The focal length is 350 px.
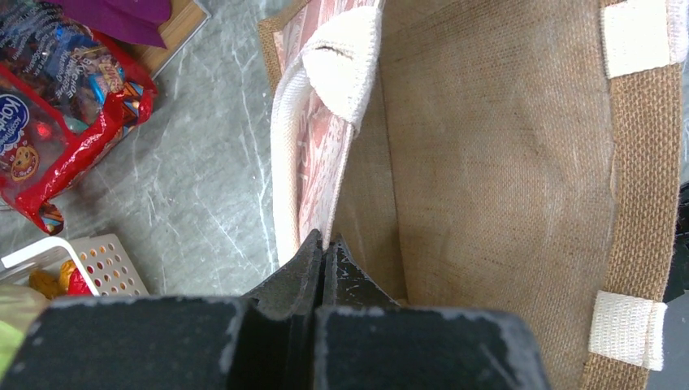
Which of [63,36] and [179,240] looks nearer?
[63,36]

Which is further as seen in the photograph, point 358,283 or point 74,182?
point 74,182

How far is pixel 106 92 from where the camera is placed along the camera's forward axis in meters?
0.33

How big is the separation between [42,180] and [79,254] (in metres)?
0.08

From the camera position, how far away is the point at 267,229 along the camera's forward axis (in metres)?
0.41

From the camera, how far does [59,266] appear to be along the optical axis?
15.88 inches

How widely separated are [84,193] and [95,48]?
169 mm

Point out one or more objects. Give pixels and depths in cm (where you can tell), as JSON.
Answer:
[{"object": "grocery bag", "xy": [496, 162]}, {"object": "red snack packets", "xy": [57, 146], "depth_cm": 33.9}]

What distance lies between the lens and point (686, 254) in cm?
41.1

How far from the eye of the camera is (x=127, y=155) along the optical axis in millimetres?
404

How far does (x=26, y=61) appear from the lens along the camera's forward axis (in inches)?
12.92

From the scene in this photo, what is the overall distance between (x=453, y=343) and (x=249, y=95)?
16.15 inches

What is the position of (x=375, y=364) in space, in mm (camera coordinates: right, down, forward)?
(3, 15, 30)

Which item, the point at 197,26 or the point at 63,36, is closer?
the point at 63,36

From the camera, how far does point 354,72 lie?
11.4 centimetres

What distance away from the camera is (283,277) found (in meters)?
0.09

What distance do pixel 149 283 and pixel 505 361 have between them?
0.47 metres

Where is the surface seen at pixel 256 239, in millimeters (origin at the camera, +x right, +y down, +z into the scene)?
(-103, 50, 415)
